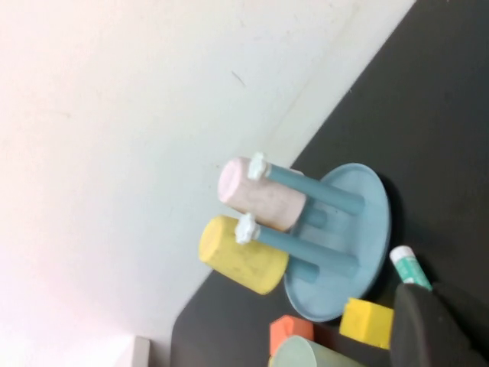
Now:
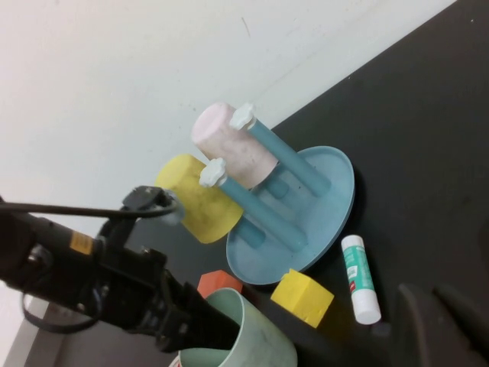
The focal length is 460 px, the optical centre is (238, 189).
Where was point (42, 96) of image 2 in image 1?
[81, 201]
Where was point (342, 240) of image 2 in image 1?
[391, 254]
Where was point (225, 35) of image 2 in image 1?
[222, 93]
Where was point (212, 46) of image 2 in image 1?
[213, 106]
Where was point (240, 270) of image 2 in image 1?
[305, 309]
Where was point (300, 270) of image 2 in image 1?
[360, 294]
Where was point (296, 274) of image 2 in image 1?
[355, 302]
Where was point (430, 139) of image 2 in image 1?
[445, 129]
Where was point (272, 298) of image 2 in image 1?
[341, 332]
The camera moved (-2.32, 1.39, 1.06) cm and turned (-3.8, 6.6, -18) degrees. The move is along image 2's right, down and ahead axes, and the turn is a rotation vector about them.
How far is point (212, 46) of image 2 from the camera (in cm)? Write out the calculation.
In image 1: (213, 106)
Lens distortion: small
Without the rotation = (213, 106) rotated by (3.8, -6.6, 18) degrees = (192, 61)
Disparity in x = 192 − 212 = -20 px
Pixels from centre = 192 − 238 = -46 px
Depth = (focal length × move right − pixels from centre × move ahead) ÷ disparity = (460 × (-2.32) − (-46) × 1.06) ÷ (-20) = (-1067.2 − (-48.76)) ÷ (-20) = -1018.44 ÷ (-20) = 50.9 cm
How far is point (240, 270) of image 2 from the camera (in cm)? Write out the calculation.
In image 1: (305, 309)
Lens distortion: small
Without the rotation = (305, 309) rotated by (3.8, -6.6, 18) degrees = (217, 283)
Disparity in x = 217 − 240 = -23 px
Pixels from centre = 217 − 238 = -21 px
Depth = (focal length × move right − pixels from centre × move ahead) ÷ disparity = (460 × (-2.32) − (-21) × 1.06) ÷ (-23) = (-1067.2 − (-22.26)) ÷ (-23) = -1044.94 ÷ (-23) = 45.4 cm
